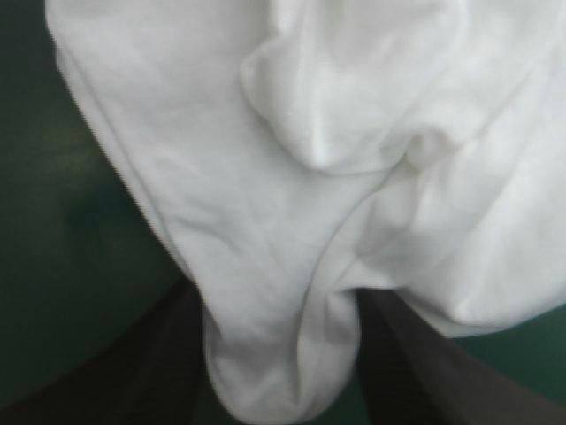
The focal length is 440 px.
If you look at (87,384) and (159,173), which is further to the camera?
(159,173)

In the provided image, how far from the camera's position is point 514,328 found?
0.124 metres

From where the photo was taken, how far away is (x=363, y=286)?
0.107m

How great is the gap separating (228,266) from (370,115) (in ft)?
0.161

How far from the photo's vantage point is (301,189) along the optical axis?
0.106 m

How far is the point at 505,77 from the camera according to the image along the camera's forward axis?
0.097m

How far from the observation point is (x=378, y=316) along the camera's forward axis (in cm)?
9.5

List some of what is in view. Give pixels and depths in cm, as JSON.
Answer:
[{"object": "T-shirt", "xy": [292, 177], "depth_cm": 10.5}]

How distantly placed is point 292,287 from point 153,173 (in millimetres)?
44

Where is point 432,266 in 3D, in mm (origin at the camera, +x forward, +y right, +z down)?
(110, 38, 19)

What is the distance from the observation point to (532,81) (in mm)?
100

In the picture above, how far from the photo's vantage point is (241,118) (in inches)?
3.95

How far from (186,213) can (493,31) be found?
0.079 metres

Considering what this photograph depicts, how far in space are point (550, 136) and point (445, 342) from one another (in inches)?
2.32

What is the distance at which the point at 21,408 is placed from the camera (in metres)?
0.061

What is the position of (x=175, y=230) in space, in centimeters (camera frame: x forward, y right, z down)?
(10.3, -2.4, 0.9)

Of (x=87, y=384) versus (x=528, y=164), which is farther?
(x=528, y=164)
